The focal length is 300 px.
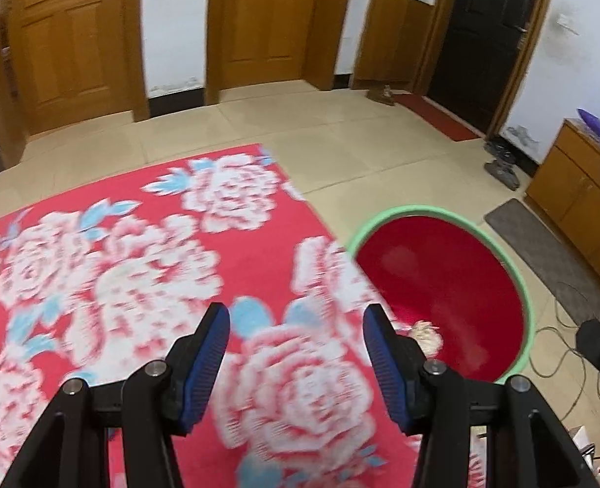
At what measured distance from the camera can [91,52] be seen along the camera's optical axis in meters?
1.162

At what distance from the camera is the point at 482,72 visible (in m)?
1.847

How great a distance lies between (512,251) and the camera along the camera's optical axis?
1145 mm

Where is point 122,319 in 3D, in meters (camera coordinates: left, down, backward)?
(0.145, 0.063, -0.211)

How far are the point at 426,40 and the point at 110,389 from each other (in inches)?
113.84

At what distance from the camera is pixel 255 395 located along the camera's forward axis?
193mm

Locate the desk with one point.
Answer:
(117, 261)

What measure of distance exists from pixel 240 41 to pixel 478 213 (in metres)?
1.778

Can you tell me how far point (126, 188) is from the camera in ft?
1.024

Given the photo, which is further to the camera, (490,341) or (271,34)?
(271,34)

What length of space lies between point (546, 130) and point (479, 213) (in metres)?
1.088

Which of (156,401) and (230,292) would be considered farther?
(230,292)

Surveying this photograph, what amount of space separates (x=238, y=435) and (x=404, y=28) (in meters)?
2.657

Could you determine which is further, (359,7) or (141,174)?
(359,7)

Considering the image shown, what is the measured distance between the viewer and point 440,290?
0.434 metres

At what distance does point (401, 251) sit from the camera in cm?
39.7

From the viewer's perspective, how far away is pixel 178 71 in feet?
4.602

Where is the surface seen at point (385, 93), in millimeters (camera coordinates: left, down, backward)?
(-647, -1129, -2017)
